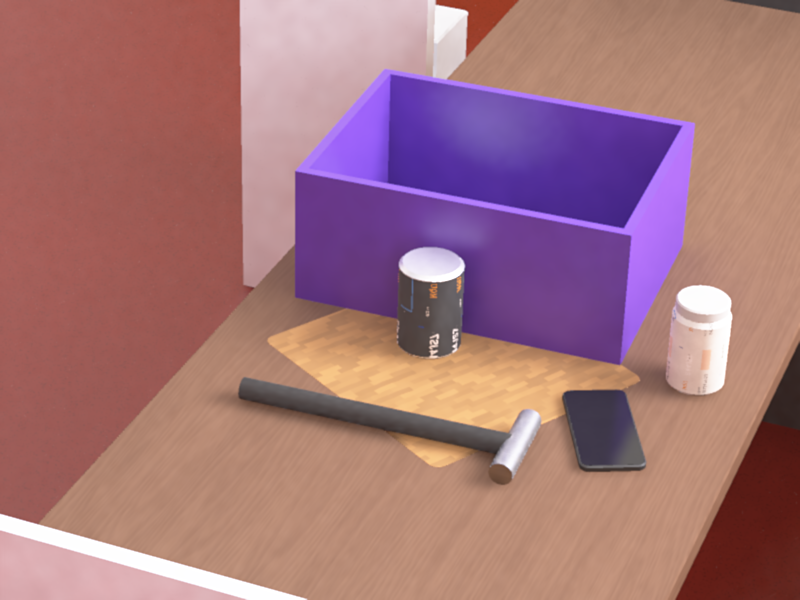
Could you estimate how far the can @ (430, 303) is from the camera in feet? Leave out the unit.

8.3

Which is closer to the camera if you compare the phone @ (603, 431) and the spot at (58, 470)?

phone @ (603, 431)

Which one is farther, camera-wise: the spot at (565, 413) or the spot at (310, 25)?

spot at (310, 25)

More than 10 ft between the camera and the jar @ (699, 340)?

nope

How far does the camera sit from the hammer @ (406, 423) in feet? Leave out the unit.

7.9

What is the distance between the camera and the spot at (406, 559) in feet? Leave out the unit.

7.4

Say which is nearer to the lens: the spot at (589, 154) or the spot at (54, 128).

spot at (589, 154)

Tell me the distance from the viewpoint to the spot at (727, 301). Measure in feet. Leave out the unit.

8.1

